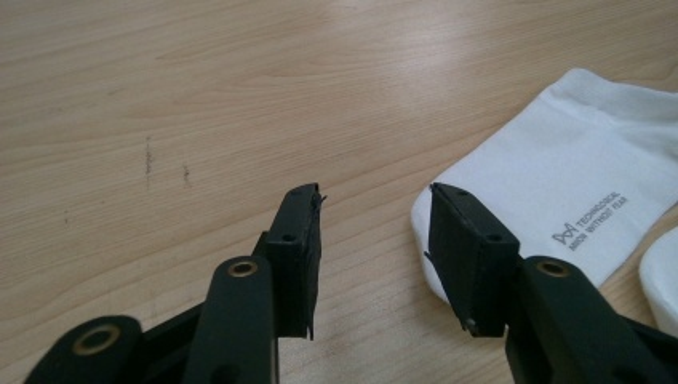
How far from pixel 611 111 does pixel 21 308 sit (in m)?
0.312

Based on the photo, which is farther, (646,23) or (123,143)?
(646,23)

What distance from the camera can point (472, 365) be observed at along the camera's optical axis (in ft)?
0.430

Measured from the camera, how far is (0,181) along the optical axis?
196 millimetres

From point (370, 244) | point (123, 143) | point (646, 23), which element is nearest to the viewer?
point (370, 244)

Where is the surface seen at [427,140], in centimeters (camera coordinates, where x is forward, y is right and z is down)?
(19.3, 4.9, -2.9)

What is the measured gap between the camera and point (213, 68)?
0.242m

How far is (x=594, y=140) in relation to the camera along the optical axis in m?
0.185

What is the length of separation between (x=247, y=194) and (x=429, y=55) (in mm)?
154

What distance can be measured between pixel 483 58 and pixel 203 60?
0.636ft

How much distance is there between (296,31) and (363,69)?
0.069 meters

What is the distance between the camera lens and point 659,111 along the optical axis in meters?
0.187

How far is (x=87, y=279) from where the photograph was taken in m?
0.160

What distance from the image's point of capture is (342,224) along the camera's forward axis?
0.168 m

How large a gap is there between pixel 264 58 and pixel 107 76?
112mm

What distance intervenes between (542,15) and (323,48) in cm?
16.2

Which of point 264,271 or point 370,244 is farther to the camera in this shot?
point 370,244

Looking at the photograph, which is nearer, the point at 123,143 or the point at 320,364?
the point at 320,364

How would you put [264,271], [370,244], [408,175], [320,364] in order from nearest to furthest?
[264,271]
[320,364]
[370,244]
[408,175]

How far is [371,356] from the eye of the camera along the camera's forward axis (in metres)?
0.135

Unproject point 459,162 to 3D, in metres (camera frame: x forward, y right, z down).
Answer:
(0.179, 0.062, -0.015)

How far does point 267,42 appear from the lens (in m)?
0.254

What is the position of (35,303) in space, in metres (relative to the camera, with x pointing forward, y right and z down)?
(0.156, -0.137, 0.050)
